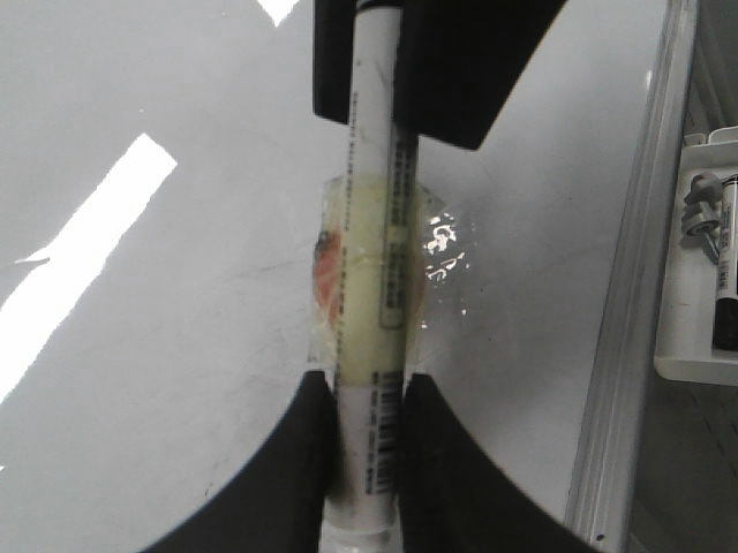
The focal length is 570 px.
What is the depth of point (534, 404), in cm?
20.7
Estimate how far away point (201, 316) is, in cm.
19.7
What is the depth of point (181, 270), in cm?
20.4
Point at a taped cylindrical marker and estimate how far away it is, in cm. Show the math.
Pixel: (381, 172)
Opposite edges: (340, 275), (407, 278)
Size in pixels = sqrt((407 - 340)^2 + (278 - 275)^2) = 67 px
Actual size: about 1.3 cm
Distance = focal length * actual size / size in pixels = 570 * 1.3 / 67 = 11.1 cm
